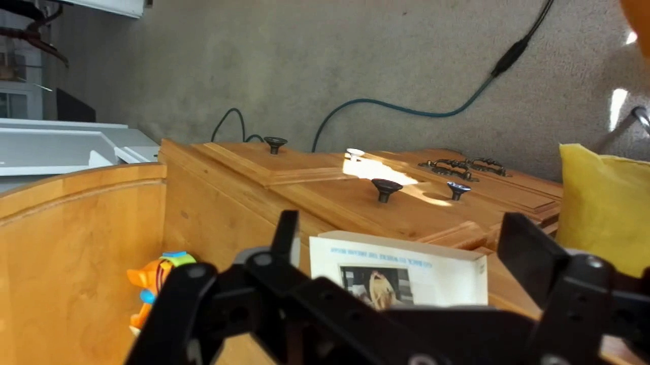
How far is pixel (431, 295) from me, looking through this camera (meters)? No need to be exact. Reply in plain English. I'd estimate 0.2m.
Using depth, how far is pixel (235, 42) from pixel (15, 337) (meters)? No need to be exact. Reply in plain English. ~1.6m
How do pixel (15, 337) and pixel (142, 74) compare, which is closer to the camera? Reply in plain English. Pixel (15, 337) is the nearer one.
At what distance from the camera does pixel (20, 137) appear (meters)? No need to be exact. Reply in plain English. Depth: 2.2m.
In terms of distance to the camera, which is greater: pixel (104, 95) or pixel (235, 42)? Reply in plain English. Pixel (104, 95) is the farther one.
